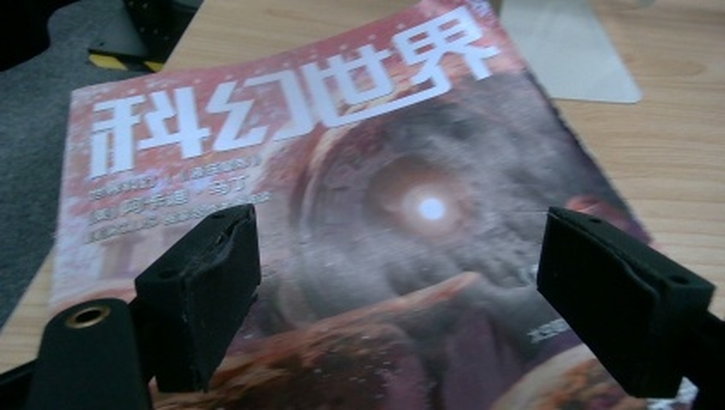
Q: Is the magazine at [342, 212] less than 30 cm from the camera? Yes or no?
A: Yes.
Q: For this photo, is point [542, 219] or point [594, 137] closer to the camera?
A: Point [542, 219].
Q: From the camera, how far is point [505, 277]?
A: 12.4 cm.
